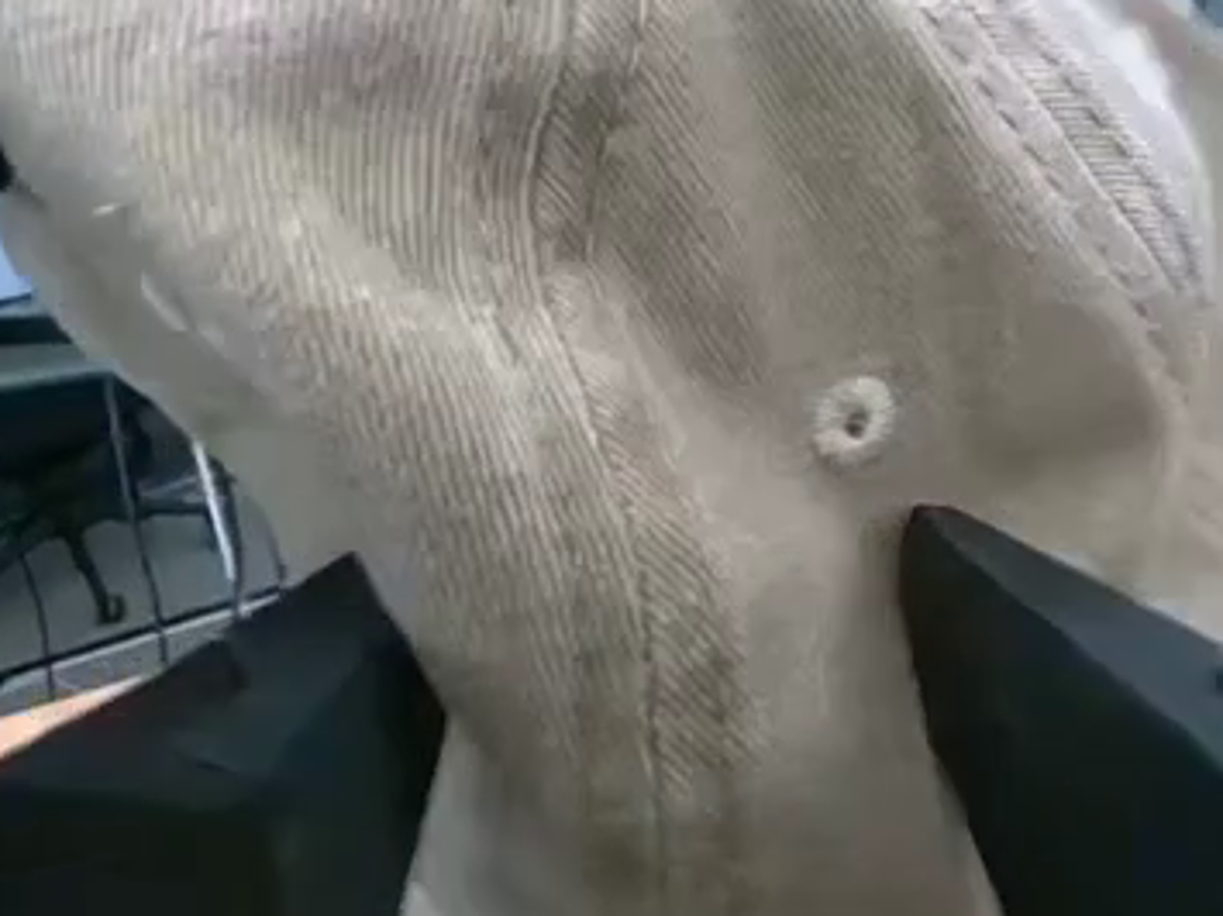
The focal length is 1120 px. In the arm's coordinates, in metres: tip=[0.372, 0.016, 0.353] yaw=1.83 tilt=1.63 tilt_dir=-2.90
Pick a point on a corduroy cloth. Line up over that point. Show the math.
Corduroy cloth: at (618, 346)
Where the gripper would land: (695, 549)
Error right in the picture ≈ -0.003 m
Error up in the picture ≈ -0.014 m (as if seen from straight overhead; perspective puts the point's pixel above the landing spot)
Picture right, in the arm's axes = (cos(yaw), sin(yaw)) = (cos(1.83), sin(1.83)) = (-0.256, 0.967)
Picture up, in the arm's axes = (-sin(yaw), cos(yaw)) = (-0.967, -0.256)
Move = error right · picture right + error up · picture up = -0.003 · (-0.256, 0.967) + (-0.014) · (-0.967, -0.256) = (0.014, 0.001) m
Target = tip + move = (0.372, 0.016) + (0.014, 0.001) = (0.386, 0.017) m
Length of the move = √(0.014² + 0.001²) = 0.014 m
Lined up before moving (within 0.02 m)? 0.014 < 0.02, so yes
